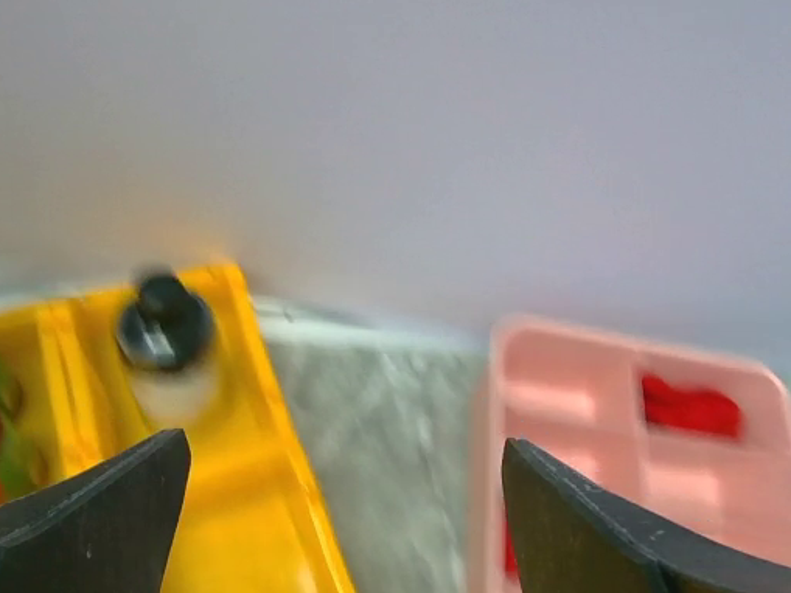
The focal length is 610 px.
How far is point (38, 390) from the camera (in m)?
0.428
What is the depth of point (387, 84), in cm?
30.6
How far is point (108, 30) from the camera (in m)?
0.282
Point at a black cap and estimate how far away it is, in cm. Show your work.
Pixel: (165, 329)
Edge pixels: (143, 368), (188, 290)
Apparent span = √((188 - 143)² + (368 - 290)²) = 90 px
Physical span ≈ 5.3 cm
Distance = focal length · physical span / apparent span = 610 · 5.3 / 90 = 35.9 cm
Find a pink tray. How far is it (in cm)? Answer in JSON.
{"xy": [560, 388], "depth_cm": 50.2}
